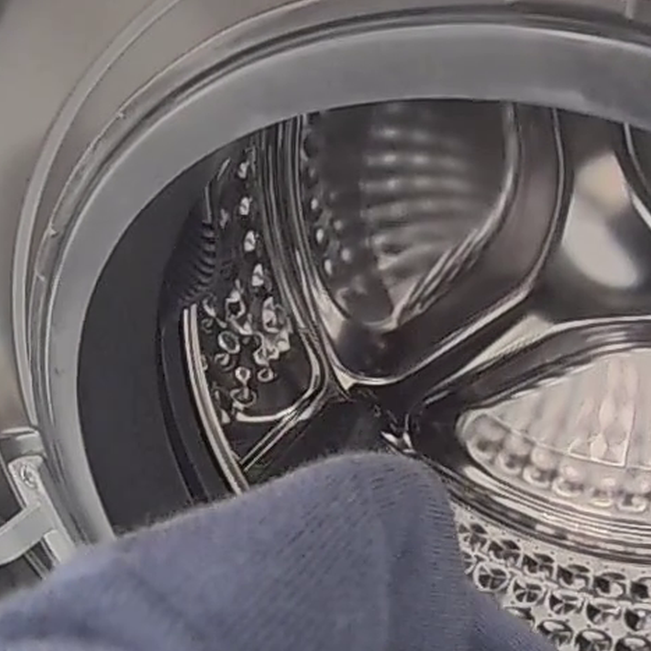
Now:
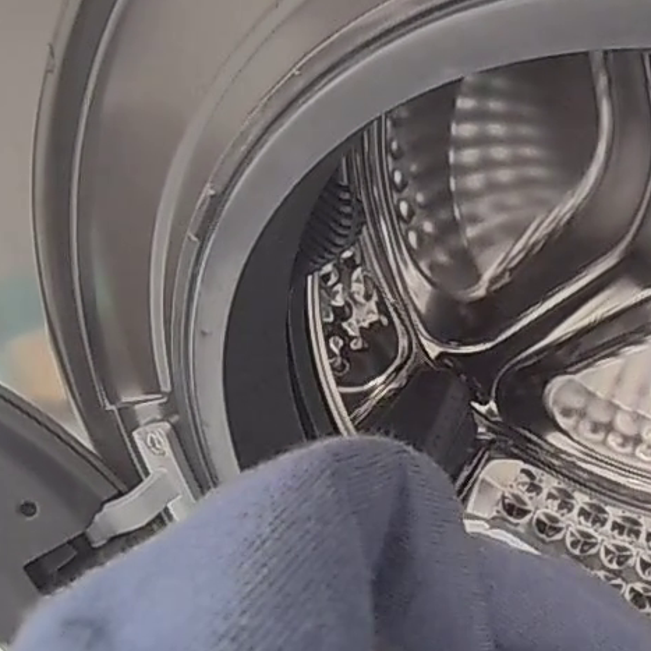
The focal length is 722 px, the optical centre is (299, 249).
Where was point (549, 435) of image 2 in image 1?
[464, 468]
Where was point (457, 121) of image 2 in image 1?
[375, 151]
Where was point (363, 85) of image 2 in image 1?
[188, 125]
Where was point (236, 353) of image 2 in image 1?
[91, 391]
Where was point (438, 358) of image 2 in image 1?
[351, 389]
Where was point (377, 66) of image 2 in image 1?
[191, 111]
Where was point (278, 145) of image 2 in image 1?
[107, 188]
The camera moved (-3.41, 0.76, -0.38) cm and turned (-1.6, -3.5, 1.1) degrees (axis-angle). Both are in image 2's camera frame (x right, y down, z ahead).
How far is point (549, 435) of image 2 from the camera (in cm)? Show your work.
Match in image 1: (464, 468)
Lens distortion: too large to triangulate
Estimated depth ~ 53.4 cm
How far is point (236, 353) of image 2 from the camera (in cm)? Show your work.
Match in image 1: (91, 391)
Lens distortion: small
Corrected for the turn = (91, 391) rotated by (1.6, 3.5, -1.1) degrees = (141, 372)
Parallax in x = 141 - 236 = -95 px
Pixels from centre = 141 - 299 = -158 px
Depth = (focal length * move right - pixels from centre * move ahead) / parallax = (722 * (-3.41) - (-158) * (-0.38)) / (-95) = (-2462.02 - 60.04) / (-95) = -2522.06 / (-95) = 26.5 cm
